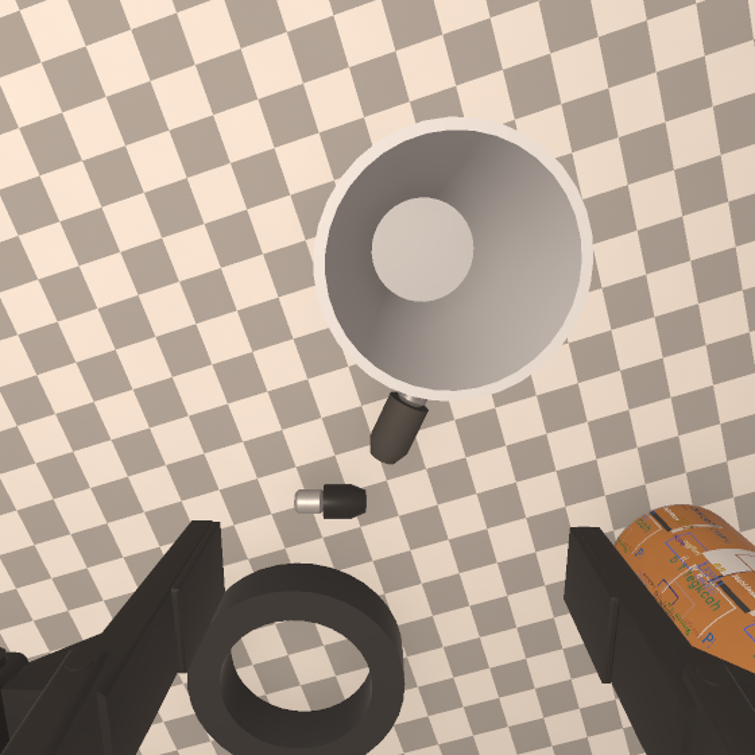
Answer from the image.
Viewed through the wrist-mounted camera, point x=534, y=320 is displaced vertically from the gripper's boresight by 5.5 cm up.
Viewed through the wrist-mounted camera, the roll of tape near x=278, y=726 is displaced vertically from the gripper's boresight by 17.5 cm down.
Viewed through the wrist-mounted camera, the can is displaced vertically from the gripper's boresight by 5.6 cm down.
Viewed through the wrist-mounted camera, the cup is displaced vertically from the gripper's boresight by 6.9 cm up.
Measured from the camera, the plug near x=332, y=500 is 27.7 cm away.
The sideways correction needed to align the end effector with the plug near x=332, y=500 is 2.9 cm to the left.
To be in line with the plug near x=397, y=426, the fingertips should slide 0.1 cm to the right.
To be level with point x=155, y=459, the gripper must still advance 13.3 cm.
